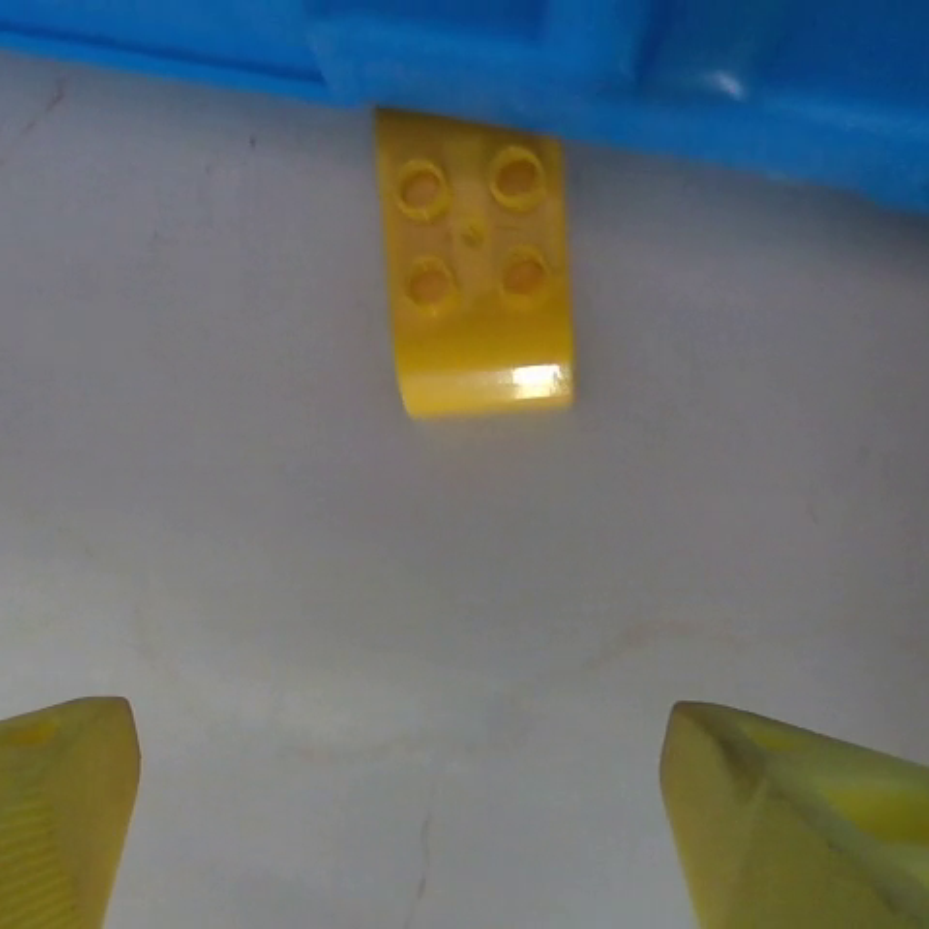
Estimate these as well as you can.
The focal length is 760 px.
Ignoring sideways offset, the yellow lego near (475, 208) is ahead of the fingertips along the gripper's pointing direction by 2.6 inches.
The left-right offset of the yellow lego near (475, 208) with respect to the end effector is 0.5 inches right.
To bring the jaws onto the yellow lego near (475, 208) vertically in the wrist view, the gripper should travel 2.1 inches up.
